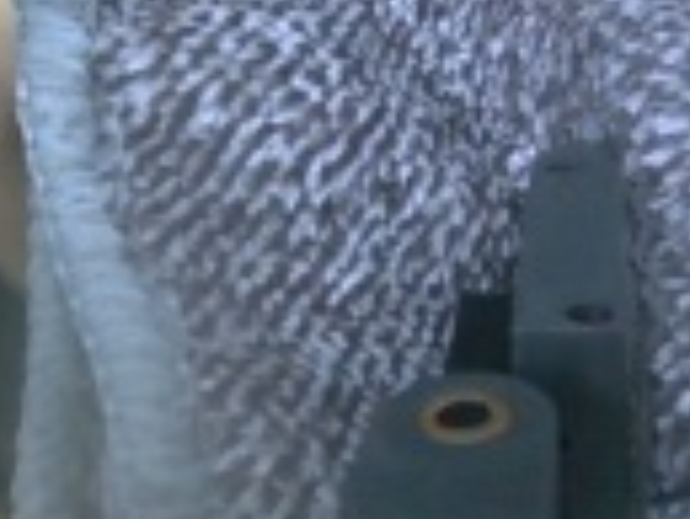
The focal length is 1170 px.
The depth of the surface at x=131, y=313 is 3 in.
The surface at x=355, y=184 lies at roughly 4 in from the camera.
The surface at x=216, y=446 has a depth from the camera of 3 in.
